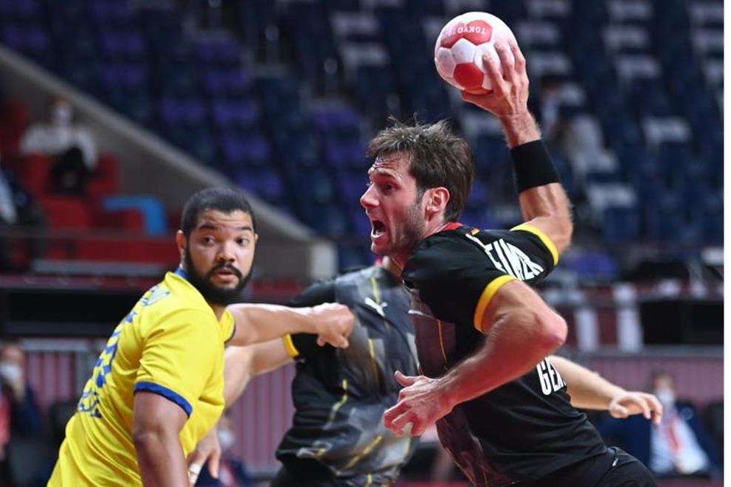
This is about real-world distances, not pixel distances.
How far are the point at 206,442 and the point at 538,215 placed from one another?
2.34 metres

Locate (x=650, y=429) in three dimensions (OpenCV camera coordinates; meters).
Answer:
(2.16, 1.41, 21.32)

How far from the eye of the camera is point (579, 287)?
27.7 meters

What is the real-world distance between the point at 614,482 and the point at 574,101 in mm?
30235

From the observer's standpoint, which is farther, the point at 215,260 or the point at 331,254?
the point at 331,254

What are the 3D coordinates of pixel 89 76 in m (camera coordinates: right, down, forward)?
(-3.19, -1.93, 32.52)

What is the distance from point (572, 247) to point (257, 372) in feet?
49.3

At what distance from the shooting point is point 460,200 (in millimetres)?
8205

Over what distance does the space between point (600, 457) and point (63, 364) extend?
1225 centimetres

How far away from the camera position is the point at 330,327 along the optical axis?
10592mm

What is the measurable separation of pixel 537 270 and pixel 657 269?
20232 mm

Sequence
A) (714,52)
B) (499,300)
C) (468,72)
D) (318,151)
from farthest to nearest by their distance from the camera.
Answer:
(714,52) > (318,151) > (468,72) > (499,300)

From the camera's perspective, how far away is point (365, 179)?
3325cm

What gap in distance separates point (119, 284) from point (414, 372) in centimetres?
1084

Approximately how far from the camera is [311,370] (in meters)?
11.7

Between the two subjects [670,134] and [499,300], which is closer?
[499,300]

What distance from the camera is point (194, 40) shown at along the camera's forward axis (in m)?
35.3

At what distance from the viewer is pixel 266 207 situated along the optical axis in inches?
1247

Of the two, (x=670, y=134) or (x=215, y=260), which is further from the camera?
(x=670, y=134)

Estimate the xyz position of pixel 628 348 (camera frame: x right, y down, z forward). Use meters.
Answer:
(2.39, 0.96, 25.56)

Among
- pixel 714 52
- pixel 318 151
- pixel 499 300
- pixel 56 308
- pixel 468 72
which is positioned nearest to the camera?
pixel 499 300

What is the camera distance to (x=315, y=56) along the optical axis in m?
36.4

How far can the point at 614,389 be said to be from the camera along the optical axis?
9831 mm
